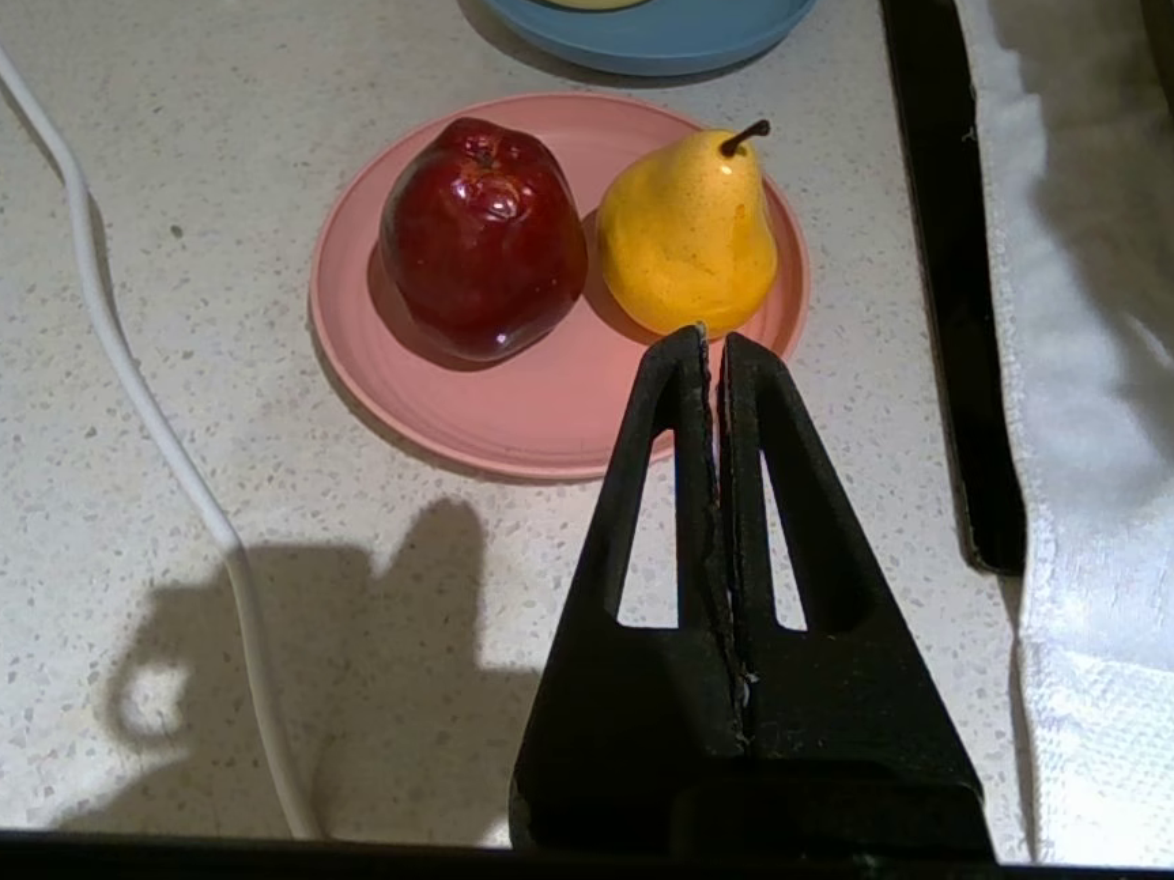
With the camera looking straight north, which compass direction, west or east, leads from the red apple toward the yellow pear? Answer: east
Of the red apple or the yellow pear, which would a left-moving sweep hit last? Answer: the red apple
